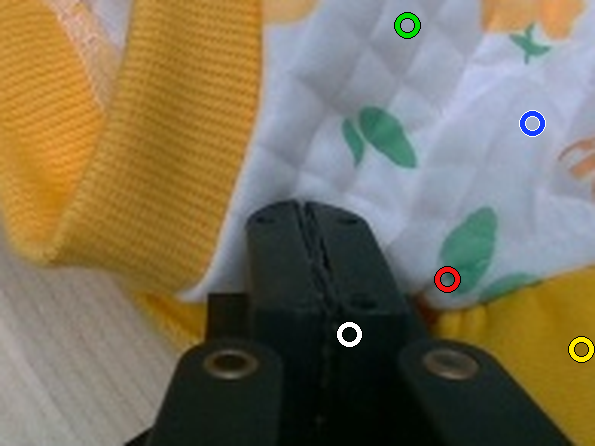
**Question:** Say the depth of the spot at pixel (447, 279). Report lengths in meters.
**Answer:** I'd estimate 0.09 m.

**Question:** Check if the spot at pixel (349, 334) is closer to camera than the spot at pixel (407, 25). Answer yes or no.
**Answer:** yes

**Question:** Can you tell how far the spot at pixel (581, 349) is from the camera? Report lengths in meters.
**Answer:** Around 0.09 m.

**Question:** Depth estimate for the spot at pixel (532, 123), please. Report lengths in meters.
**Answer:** The camera is 0.10 m from the spot at pixel (532, 123).

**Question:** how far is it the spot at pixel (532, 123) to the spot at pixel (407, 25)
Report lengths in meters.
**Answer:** approx 0.02 m

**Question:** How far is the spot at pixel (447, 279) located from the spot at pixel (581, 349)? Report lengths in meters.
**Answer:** I'd say 0.02 m.

